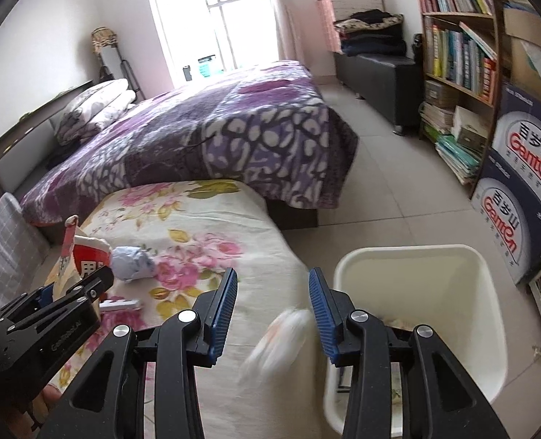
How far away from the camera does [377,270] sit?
0.882 ft

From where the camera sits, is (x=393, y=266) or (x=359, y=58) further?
(x=359, y=58)

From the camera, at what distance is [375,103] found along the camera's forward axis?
1127mm

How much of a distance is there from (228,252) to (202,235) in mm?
58

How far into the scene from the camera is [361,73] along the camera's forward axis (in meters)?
1.195

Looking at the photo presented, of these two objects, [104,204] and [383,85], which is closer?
[104,204]

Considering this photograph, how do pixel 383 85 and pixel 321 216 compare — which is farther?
pixel 383 85

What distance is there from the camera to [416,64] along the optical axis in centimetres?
68.5

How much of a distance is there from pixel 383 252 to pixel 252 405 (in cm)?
23.3

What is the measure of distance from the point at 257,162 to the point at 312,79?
513 mm

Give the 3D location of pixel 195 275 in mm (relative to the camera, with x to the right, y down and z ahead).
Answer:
(-104, 77, 292)

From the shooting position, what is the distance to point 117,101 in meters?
1.382

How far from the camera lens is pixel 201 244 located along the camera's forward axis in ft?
1.092

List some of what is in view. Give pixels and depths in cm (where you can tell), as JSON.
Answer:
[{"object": "blurred pale scrap", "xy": [277, 341]}, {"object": "white bin", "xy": [419, 272], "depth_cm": 26.1}]

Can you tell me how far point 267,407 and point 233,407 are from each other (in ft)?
0.112

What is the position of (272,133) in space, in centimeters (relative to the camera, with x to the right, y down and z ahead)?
(0.4, -18.1, 44.6)

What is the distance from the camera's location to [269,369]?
0.622 ft

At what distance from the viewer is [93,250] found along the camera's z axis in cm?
13.5
